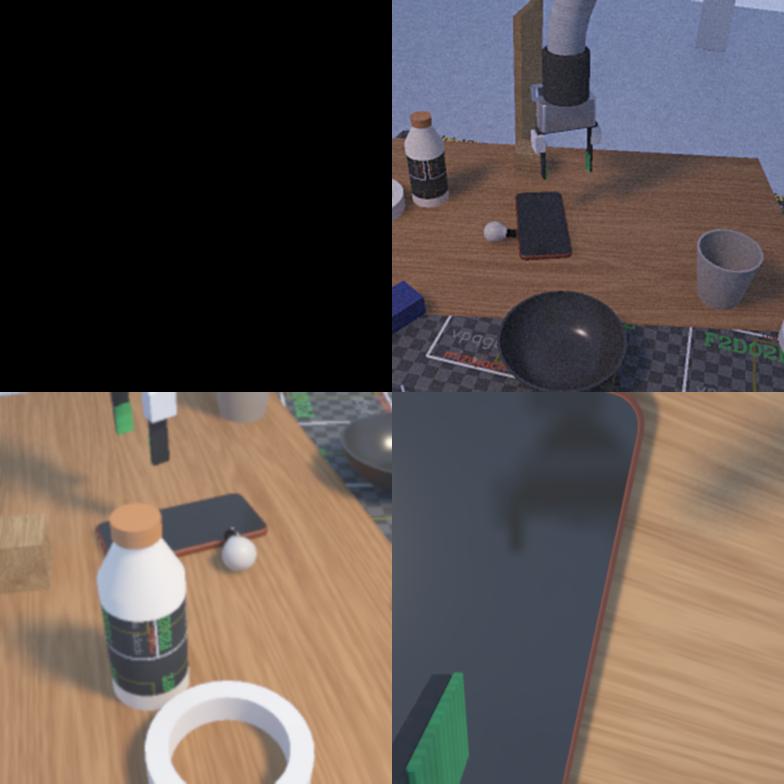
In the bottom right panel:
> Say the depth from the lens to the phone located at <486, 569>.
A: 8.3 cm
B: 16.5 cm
B
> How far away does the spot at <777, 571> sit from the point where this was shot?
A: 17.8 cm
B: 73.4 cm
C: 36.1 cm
A
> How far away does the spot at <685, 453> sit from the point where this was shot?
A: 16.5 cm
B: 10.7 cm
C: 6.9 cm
A
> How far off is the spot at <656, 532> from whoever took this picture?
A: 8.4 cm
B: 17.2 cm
B
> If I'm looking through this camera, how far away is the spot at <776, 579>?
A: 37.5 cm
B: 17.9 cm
B
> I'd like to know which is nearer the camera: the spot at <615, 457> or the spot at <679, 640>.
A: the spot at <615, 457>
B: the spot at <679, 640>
A
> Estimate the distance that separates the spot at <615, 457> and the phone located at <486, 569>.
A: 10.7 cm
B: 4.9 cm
B
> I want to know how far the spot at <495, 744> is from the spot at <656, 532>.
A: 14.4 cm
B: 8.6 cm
B
